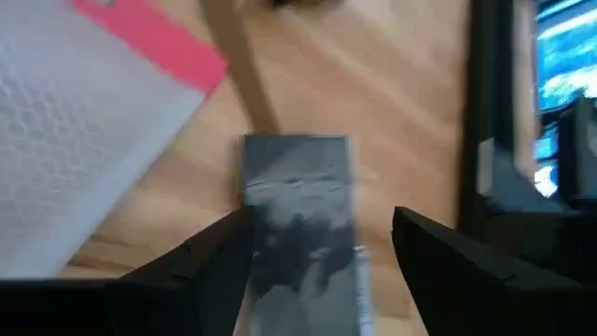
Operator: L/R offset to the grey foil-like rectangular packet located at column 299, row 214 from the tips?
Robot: 1.0 cm to the left
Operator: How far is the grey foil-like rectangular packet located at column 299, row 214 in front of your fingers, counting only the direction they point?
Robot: roughly 3.5 cm
